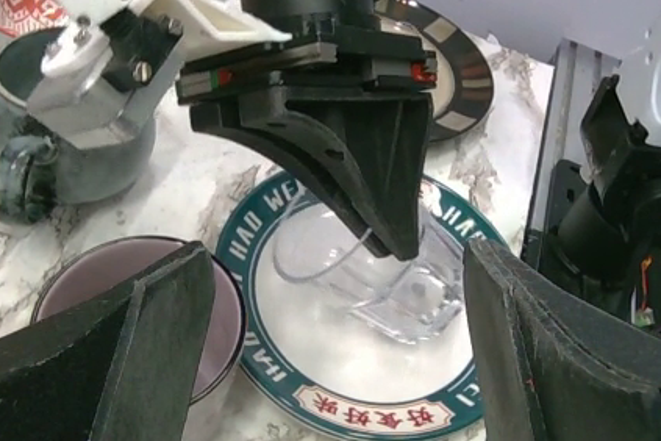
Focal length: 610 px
Operator: To get closer to the mauve mug at (116, 261), which way should the gripper slide sideways in the camera's view, left or right?
(1) left (2) right
Robot: 1
Operator: If the mauve mug at (116, 261) were moved to the opposite side of the gripper, would it then be to the right of the gripper from the camera's view?
(1) yes (2) no
Robot: 1
